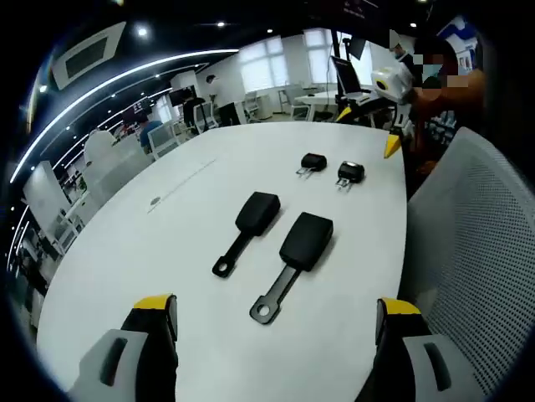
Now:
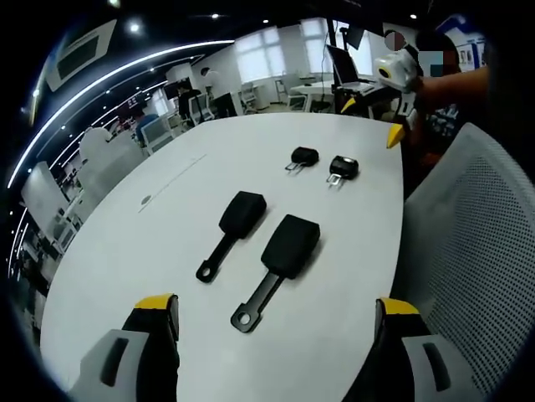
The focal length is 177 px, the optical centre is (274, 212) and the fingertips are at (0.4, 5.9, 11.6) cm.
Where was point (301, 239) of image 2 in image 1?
[317, 235]
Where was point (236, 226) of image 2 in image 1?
[252, 224]
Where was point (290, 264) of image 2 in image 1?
[308, 257]
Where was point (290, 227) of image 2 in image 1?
[306, 223]
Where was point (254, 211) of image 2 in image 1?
[269, 210]
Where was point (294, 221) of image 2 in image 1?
[309, 218]
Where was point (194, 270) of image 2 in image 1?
[210, 266]
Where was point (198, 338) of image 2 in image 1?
[215, 331]
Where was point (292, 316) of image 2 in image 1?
[309, 306]
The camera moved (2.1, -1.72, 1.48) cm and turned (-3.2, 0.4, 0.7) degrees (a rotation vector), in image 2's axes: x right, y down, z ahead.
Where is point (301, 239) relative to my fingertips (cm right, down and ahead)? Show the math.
In image 1: (317, 235)
Lens distortion: small
With the camera's turn undone = (317, 235) rotated by (3.2, -0.4, -0.7) degrees = (316, 224)
Disparity in x = 316 - 301 = 15 px
Pixels from centre = 316 - 274 = 42 px
Depth = (focal length * move right - pixels from centre * move ahead) / disparity = (177 * 2.1 - 42 * 1.48) / 15 = (371.7 - 62.16) / 15 = 309.54 / 15 = 20.6 cm
Right of the camera: about 3.3 cm
Down from the camera: about 3.3 cm
From the fingertips = (right, down, depth) - fingertips = (3.3, 3.3, 20.6) - (0.4, 5.9, 11.6) = (2.9, -2.6, 9.0) cm
Would the fingertips close on that exact spot? no
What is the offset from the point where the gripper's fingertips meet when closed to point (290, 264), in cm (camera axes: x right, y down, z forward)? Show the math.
In image 1: (308, 257)
Lens distortion: small
With the camera's turn undone = (308, 257) rotated by (3.2, -0.4, -0.7) degrees = (307, 246)
Disparity in y = 246 - 264 = -18 px
Pixels from centre = 246 - 212 = 34 px
Depth = (focal length * move down - pixels from centre * move ahead) / disparity = (177 * (-1.72) - 34 * 1.48) / (-18) = (-304.44 - 50.32) / (-18) = -354.76 / (-18) = 19.7 cm
Right of the camera: about 1.9 cm
Down from the camera: about 6.0 cm
From the fingertips = (right, down, depth) - fingertips = (1.9, 6.0, 19.7) - (0.4, 5.9, 11.6) = (1.5, 0.1, 8.1) cm
Would the fingertips close on that exact spot? no
